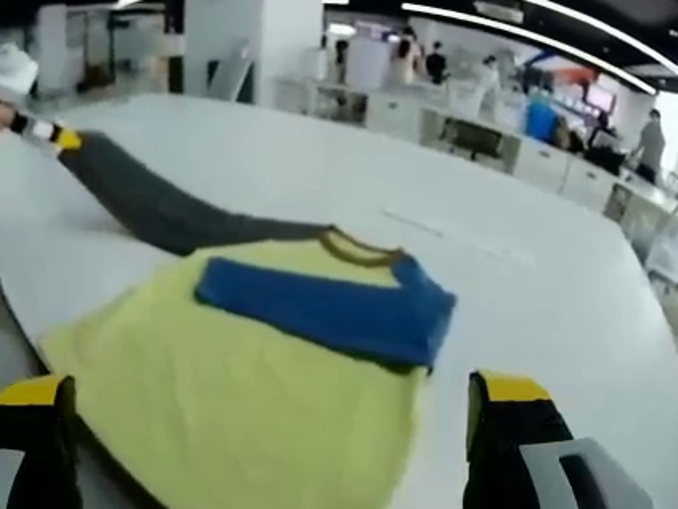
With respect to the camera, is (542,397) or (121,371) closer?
(542,397)

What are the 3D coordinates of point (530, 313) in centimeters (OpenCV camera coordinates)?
(29.5, 9.2, 45.4)

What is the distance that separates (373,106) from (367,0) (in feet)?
19.916

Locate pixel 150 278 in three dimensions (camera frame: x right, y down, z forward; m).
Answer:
(-0.231, 0.033, 0.374)

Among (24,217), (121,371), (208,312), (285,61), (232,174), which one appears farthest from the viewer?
(285,61)

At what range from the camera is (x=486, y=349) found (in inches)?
15.11

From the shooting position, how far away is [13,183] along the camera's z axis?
0.515 m

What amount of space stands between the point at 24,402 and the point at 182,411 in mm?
213

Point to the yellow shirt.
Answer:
(245,431)

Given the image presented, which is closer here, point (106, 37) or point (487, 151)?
point (487, 151)

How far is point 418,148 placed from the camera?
3.631 feet

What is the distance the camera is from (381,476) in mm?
240

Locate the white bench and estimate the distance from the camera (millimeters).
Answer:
(534, 278), 536 millimeters

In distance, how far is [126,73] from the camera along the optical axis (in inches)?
213.33

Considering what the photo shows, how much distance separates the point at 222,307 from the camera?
368mm

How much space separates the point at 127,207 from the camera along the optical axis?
43.5cm

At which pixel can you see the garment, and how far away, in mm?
[261, 390], 292 mm

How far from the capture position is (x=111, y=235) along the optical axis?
442mm

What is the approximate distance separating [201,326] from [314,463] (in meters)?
0.189

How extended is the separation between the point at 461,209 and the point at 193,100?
1.354 metres

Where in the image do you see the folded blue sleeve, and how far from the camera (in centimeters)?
[325,307], 40.0 centimeters
